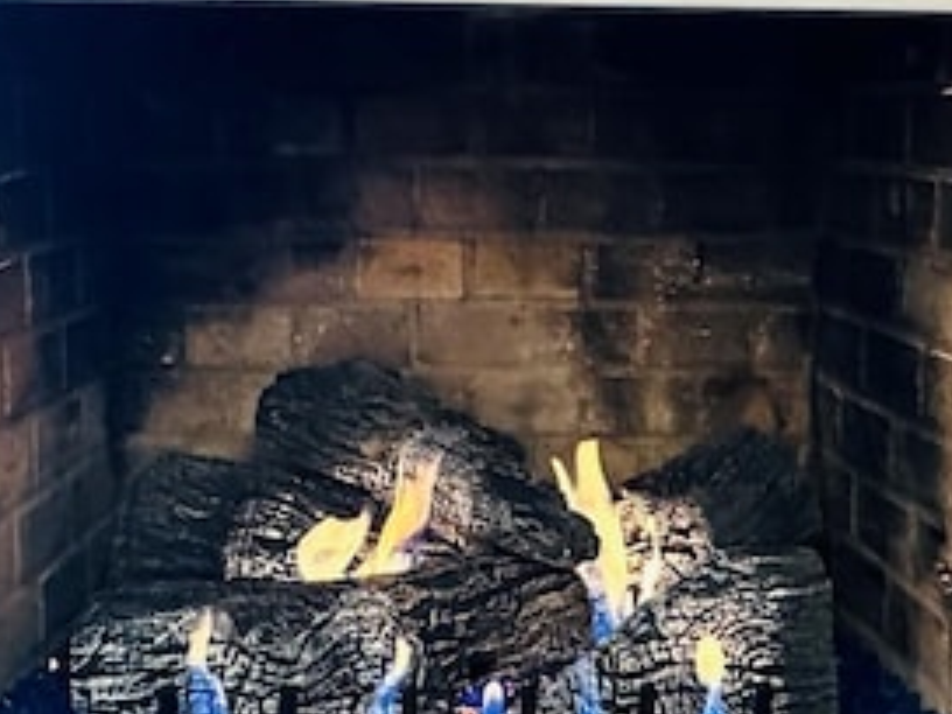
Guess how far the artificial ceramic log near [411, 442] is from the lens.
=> about 1.45 metres
